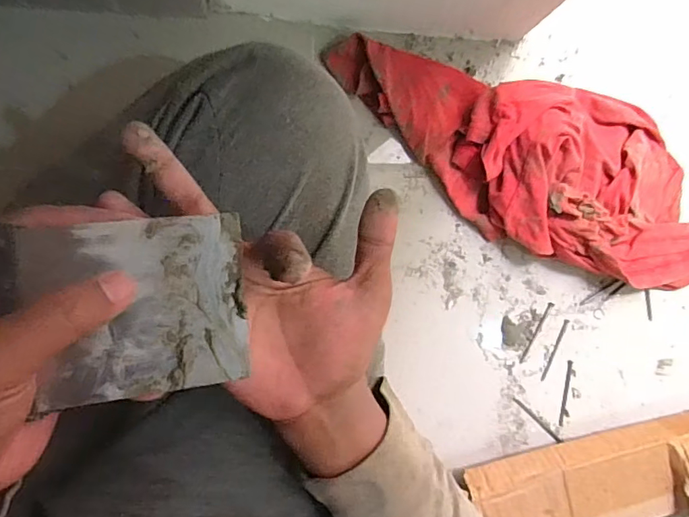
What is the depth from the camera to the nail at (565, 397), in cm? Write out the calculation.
Opposite edges: (571, 360), (562, 427)
True span across the line of sight ≈ 7.5 cm
Span in pixels = √((571 - 562)² + (427 - 360)²) = 68 px
Focal length ≈ 510 px
Depth = focal length × true span / span in pixels = 510 × 7.5 / 68 = 56.2 cm
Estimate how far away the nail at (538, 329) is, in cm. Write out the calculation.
Opposite edges: (552, 302), (520, 363)
True span across the line of sight ≈ 7.6 cm
Span in pixels = √((552 - 520)² + (363 - 302)²) = 69 px
Depth = focal length × true span / span in pixels = 510 × 7.6 / 69 = 56.2 cm
